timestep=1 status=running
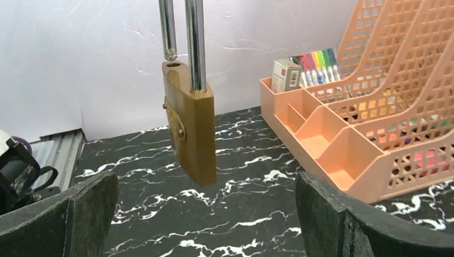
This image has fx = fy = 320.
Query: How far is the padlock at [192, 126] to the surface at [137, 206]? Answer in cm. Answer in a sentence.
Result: The padlock at [192, 126] and the surface at [137, 206] sit about 42.3cm from each other.
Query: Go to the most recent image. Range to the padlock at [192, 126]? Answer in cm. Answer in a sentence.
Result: The padlock at [192, 126] lies at roughly 13.4cm from the camera.
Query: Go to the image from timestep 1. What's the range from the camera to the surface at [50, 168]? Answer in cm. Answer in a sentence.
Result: The camera is separated from the surface at [50, 168] by 50.5cm.
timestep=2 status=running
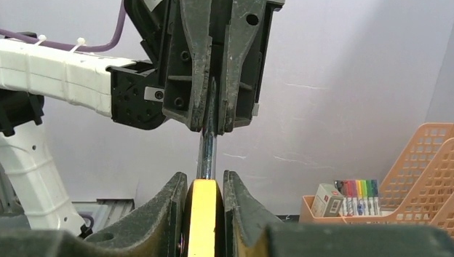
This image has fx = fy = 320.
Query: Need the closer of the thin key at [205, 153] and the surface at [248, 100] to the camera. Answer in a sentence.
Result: Out of the thin key at [205, 153] and the surface at [248, 100], closest to the camera is the thin key at [205, 153].
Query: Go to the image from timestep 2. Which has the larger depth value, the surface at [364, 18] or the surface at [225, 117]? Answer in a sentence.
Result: Depth comparison of the surface at [364, 18] and the surface at [225, 117]: the farther is the surface at [364, 18].
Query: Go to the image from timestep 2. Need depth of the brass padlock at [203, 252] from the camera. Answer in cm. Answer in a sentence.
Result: The depth of the brass padlock at [203, 252] is 8.8cm.
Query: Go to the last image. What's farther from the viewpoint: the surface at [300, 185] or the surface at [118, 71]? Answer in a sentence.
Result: Of the pair the surface at [300, 185] and the surface at [118, 71], the one farther out is the surface at [300, 185].
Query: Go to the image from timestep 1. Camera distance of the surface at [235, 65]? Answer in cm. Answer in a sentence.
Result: From the lens, the surface at [235, 65] is about 76.4cm away.
